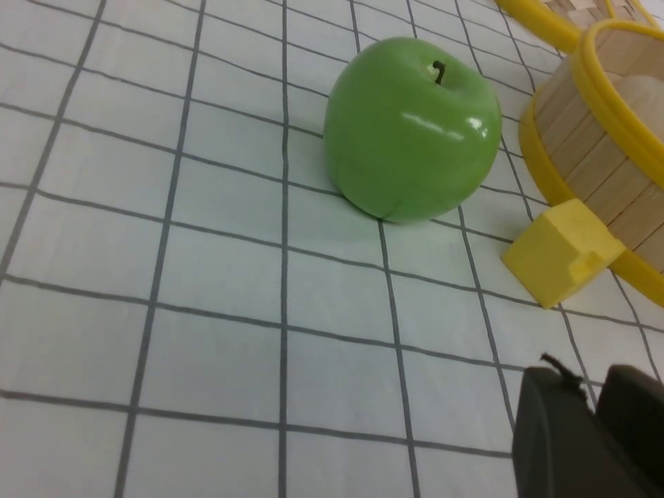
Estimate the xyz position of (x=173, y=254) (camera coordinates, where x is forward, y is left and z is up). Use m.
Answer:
(0.227, 0.057, -0.002)

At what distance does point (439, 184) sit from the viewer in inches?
10.15

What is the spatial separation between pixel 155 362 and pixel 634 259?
254mm

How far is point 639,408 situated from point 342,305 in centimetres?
15.3

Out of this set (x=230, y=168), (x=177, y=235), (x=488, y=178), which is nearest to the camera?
(x=177, y=235)

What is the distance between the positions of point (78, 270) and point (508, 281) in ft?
0.624

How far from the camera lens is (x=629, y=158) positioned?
314 millimetres

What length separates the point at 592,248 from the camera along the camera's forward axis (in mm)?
281

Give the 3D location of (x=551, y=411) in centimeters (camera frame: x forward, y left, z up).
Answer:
(9.7, -3.4, -2.5)

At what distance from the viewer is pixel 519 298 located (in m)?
0.291

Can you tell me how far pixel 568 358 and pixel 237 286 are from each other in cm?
15.3

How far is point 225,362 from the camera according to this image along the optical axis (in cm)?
20.8

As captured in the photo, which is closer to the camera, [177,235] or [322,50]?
[177,235]

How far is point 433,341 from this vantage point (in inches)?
9.92

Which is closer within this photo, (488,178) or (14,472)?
(14,472)

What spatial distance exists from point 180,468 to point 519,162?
273mm

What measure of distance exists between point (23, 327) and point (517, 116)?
32.6 centimetres

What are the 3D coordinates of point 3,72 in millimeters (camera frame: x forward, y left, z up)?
(250, 129, 69)

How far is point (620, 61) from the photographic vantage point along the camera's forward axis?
441 millimetres

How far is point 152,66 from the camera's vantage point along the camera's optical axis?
0.950 feet

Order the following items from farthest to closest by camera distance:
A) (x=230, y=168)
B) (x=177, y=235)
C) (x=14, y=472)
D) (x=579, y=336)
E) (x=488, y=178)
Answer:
(x=488, y=178)
(x=579, y=336)
(x=230, y=168)
(x=177, y=235)
(x=14, y=472)

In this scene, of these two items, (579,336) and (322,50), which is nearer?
(579,336)

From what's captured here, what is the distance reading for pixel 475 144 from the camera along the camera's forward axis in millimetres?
250
